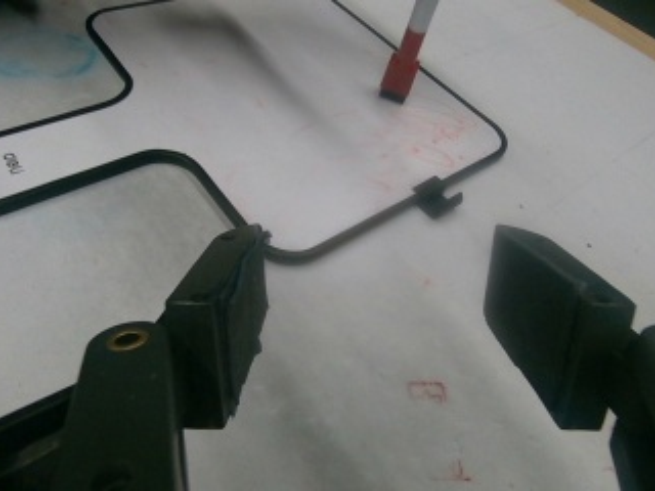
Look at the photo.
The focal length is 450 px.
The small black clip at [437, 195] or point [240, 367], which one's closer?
Of point [240, 367] and the small black clip at [437, 195], the shallower in depth is point [240, 367].
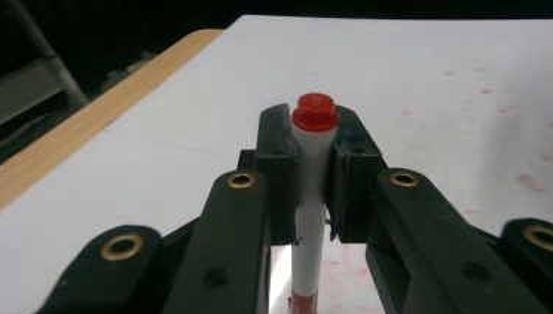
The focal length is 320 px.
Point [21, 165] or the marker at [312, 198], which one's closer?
Of the marker at [312, 198] and point [21, 165], the shallower in depth is the marker at [312, 198].
